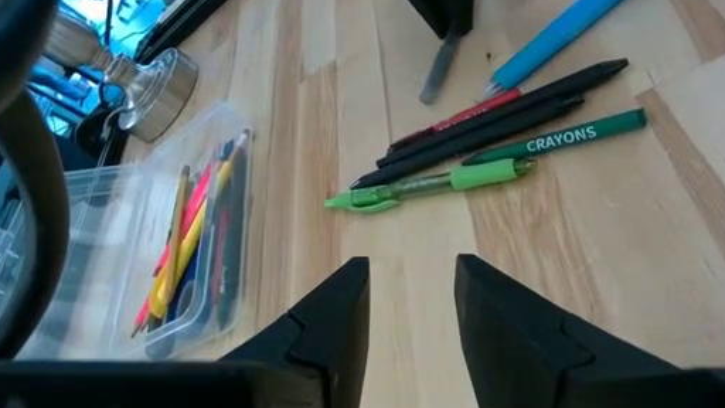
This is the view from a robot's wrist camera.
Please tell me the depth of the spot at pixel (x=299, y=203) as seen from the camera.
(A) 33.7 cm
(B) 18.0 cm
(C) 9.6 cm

A

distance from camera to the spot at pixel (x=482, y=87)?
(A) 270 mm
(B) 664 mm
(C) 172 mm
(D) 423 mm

A

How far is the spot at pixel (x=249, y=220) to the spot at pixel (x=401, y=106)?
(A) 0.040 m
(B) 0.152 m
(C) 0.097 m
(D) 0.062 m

B

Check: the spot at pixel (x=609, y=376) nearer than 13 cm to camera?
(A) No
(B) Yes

B

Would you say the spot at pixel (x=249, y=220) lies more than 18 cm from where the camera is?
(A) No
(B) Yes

B

